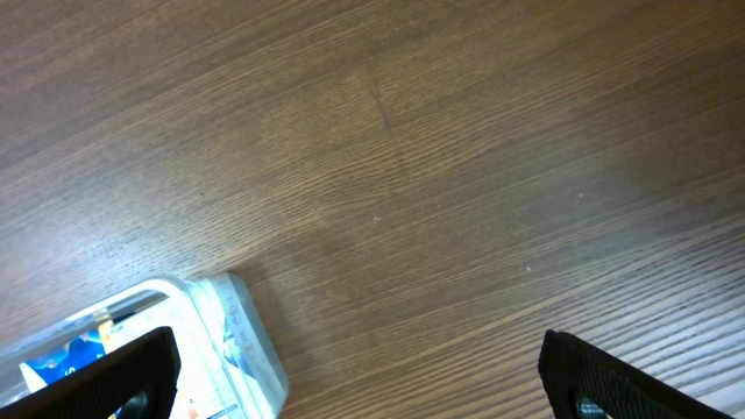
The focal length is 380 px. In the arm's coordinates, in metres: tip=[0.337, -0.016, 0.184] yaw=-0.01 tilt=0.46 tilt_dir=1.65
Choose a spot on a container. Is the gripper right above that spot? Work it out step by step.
Container: pixel (231, 384)
Going straight down, the gripper lands at: (381, 261)
Offset right in the image ≈ -0.098 m
Offset up in the image ≈ -0.078 m
Image right, in the arm's axes = (cos(yaw), sin(yaw)) = (cos(-0.01), sin(-0.01)) = (1.000, -0.010)
Image up, in the arm's axes = (-sin(yaw), cos(yaw)) = (0.010, 1.000)
Move = offset right × image right + offset up × image up = -0.098 × (1.000, -0.010) + (-0.078) × (0.010, 1.000) = (-0.099, -0.077) m
New position = tip + move = (0.337, -0.016) + (-0.099, -0.077) = (0.238, -0.093) m
Length of the move = √((-0.099)² + (-0.077)²) = 0.125 m
Lined up (within 0.02 m)? 0.125 ≥ 0.02, so no
